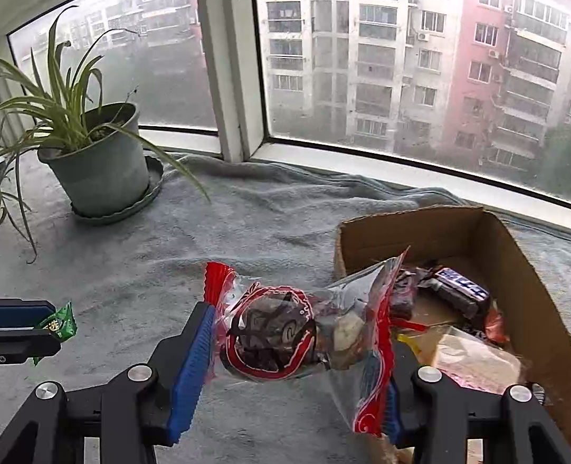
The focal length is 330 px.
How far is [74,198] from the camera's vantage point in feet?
1.178

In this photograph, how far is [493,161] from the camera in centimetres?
35.7

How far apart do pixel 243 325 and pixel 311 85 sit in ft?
1.195

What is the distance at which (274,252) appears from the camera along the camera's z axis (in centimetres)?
33.8

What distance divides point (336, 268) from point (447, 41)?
0.279m

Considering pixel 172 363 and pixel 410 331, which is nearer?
pixel 172 363

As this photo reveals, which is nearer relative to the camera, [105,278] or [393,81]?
[105,278]

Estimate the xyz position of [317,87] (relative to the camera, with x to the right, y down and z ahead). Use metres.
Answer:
(0.041, -0.184, 0.388)

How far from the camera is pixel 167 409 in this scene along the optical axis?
70mm

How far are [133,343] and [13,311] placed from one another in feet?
0.434

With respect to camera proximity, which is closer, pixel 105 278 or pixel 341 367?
pixel 341 367

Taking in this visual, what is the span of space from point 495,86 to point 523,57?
0.179 ft

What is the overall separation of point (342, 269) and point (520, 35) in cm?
32.7

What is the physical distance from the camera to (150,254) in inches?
13.48

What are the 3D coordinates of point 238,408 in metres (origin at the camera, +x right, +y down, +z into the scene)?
(-0.035, 0.135, 0.223)

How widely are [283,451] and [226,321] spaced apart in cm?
16.0

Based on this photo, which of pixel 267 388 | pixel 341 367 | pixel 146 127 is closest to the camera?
pixel 341 367

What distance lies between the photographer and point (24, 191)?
46.7 cm

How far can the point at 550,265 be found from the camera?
0.969 feet

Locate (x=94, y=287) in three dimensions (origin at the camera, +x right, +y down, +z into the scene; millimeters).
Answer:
(-208, 62, 310)

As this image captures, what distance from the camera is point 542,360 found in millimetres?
195

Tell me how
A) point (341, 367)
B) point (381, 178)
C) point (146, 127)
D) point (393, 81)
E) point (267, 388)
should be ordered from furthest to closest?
1. point (146, 127)
2. point (381, 178)
3. point (393, 81)
4. point (267, 388)
5. point (341, 367)

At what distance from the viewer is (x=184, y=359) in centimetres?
8.5
